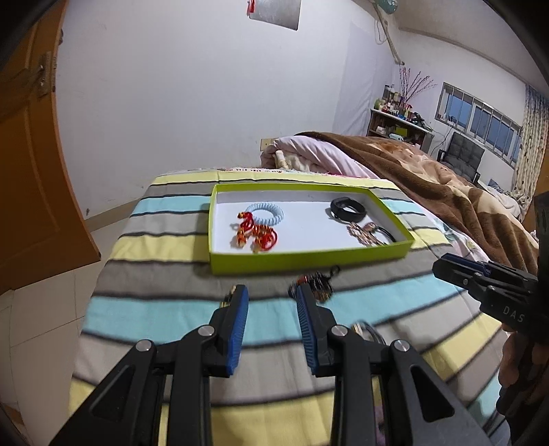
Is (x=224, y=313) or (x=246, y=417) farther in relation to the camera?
(x=246, y=417)

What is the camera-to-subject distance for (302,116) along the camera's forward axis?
4.762 feet

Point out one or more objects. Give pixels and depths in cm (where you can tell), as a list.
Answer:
- red-and-gold bracelet [256,234]
- lime-green tray [309,256]: 22.0 cm
- black fitness band [347,209]
- rose-gold chain [360,234]
- tiled floor [31,326]
- striped blanket [165,309]: 17.8 cm

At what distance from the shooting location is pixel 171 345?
0.235ft

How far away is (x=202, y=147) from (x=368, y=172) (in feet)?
3.213

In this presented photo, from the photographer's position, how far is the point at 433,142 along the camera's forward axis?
1.751 metres

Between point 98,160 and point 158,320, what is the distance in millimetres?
1142

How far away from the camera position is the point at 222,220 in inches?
11.50

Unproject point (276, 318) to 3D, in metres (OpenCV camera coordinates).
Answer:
(0.005, 0.078, 0.190)

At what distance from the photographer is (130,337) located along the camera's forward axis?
14.7 cm

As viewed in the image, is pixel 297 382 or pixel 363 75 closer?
pixel 297 382

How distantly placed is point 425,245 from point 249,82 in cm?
129.1

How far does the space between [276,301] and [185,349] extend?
146 mm

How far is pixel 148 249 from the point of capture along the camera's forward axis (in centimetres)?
23.3

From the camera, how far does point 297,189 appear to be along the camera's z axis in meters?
0.339

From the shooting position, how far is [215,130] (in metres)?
1.138

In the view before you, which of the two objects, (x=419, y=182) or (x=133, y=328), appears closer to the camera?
(x=133, y=328)

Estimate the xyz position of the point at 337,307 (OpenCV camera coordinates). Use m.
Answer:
(0.070, 0.075, 0.205)
